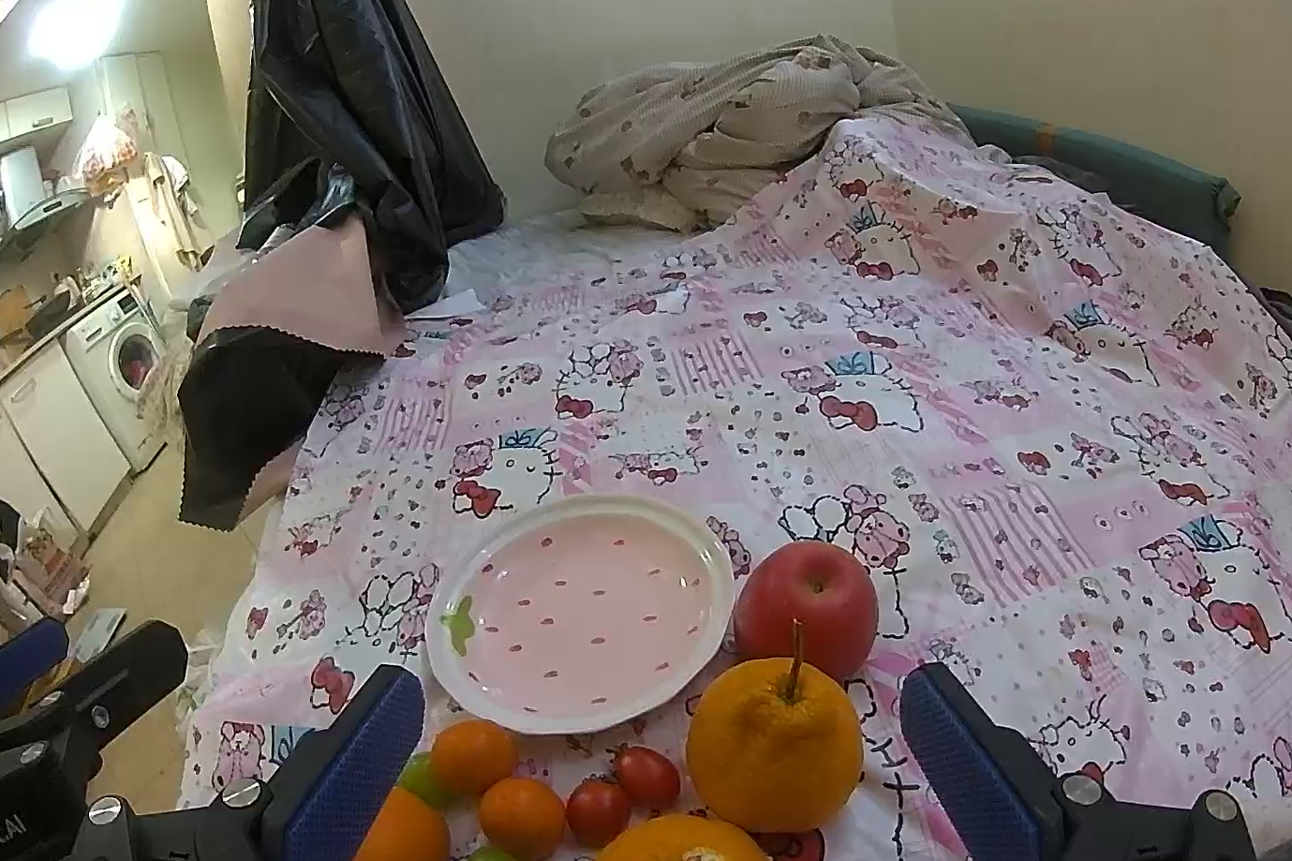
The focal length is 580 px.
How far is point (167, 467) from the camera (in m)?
1.829
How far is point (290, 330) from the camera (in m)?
0.500
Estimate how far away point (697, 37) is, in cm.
124.9
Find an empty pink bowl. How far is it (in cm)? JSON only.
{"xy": [687, 557], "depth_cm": 39.1}
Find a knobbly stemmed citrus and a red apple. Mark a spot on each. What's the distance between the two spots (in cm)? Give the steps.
Knobbly stemmed citrus: at (773, 749), depth ≈ 21.0 cm
Red apple: at (806, 606), depth ≈ 28.6 cm
Gap across the image ≈ 5.3 cm
Depth gap = 28.6 - 21.0 = 7.6 cm
Straight-line distance = sqrt(gap across the image^2 + depth gap^2) = sqrt(5.3^2 + 7.6^2) = 9.3 cm
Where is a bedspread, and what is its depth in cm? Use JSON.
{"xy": [1015, 408], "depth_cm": 44.9}
